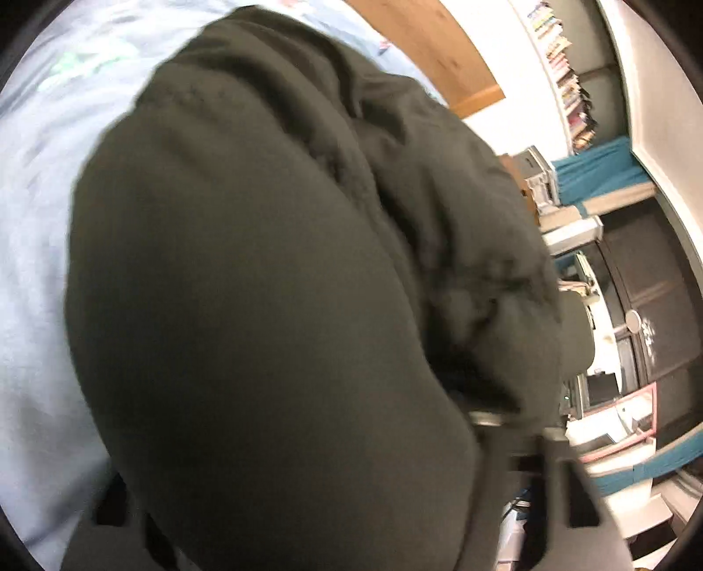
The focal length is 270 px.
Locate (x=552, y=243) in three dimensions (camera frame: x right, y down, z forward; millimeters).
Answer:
(1639, -422, 1681)

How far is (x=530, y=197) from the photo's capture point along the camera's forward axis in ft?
4.423

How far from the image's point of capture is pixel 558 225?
1.611m

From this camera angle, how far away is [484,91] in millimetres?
1059

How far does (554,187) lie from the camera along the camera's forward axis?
1.362 m

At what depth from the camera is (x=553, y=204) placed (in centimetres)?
152.1

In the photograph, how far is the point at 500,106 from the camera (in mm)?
1162

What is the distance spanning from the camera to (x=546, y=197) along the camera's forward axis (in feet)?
4.808

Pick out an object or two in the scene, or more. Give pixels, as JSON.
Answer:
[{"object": "pale blue bedsheet", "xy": [39, 263]}, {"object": "dark olive garment", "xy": [263, 286]}, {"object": "wooden headboard", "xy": [431, 48]}]

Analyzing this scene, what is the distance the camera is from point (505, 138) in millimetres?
1371

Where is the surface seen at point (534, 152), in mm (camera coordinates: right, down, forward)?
(1302, -999, 1343)
